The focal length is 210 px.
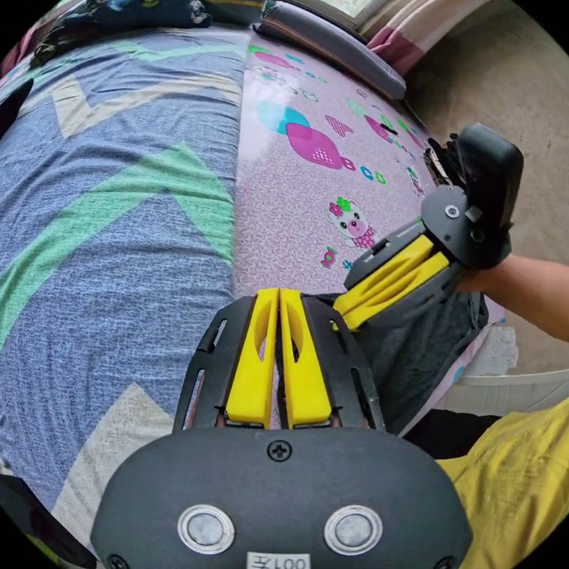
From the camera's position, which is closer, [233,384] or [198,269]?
[233,384]

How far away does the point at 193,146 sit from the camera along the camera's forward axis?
0.26 metres

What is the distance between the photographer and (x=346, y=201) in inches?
18.24

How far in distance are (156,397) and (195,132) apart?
0.38 m

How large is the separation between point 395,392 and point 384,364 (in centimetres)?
8.4

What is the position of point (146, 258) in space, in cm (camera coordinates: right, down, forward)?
(-15.7, -3.1, 20.4)

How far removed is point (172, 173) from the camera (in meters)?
0.24

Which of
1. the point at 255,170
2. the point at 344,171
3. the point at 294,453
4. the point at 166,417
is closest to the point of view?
the point at 294,453

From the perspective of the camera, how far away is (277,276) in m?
0.34

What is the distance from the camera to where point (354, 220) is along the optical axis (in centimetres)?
45.9

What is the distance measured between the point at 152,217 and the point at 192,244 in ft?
0.20

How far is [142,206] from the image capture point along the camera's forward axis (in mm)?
212

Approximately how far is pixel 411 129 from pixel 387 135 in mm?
598

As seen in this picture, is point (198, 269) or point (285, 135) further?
point (285, 135)

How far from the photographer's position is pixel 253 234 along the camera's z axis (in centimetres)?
34.2

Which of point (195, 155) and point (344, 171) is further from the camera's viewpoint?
point (344, 171)

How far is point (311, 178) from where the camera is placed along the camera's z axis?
17.05 inches

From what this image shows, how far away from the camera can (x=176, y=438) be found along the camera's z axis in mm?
45

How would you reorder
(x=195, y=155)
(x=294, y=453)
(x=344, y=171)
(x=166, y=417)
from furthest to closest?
(x=344, y=171) > (x=195, y=155) > (x=166, y=417) > (x=294, y=453)

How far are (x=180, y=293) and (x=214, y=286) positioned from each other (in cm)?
4.0

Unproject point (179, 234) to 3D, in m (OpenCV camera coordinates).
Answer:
(-0.125, -0.060, 0.226)

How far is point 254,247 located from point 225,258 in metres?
0.10

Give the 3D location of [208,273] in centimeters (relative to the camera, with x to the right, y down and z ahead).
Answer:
(-8.9, -1.3, 23.2)
